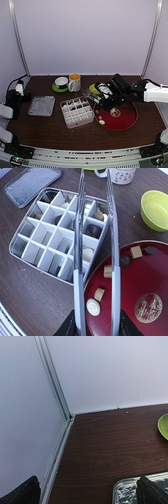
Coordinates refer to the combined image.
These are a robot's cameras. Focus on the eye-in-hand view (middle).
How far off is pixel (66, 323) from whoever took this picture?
7 centimetres
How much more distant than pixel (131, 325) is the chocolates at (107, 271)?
16 centimetres
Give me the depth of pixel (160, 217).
26 centimetres
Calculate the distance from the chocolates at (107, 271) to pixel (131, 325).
16 centimetres
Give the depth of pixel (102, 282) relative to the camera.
24 centimetres
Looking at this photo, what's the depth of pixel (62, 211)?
25 centimetres
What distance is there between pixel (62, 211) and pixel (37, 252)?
11 centimetres
